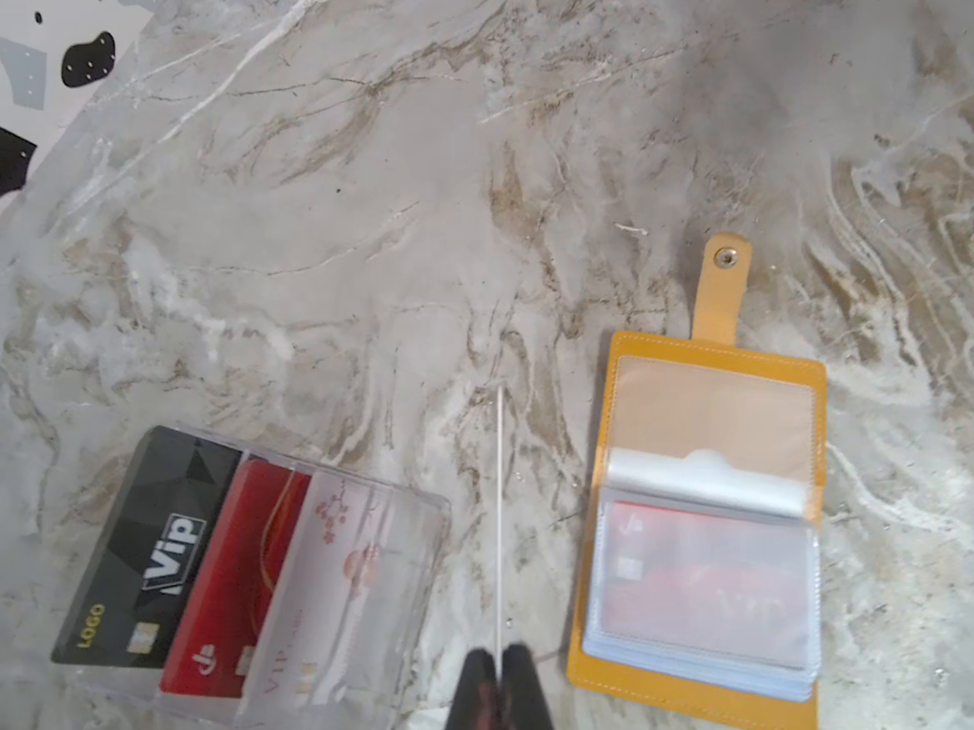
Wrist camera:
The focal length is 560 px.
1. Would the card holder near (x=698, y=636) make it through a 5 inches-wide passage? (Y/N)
Y.
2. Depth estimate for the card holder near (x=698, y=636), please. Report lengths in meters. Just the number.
0.243
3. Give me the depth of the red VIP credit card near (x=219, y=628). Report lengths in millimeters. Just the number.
231
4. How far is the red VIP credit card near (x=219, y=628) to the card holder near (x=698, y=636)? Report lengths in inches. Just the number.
7.9
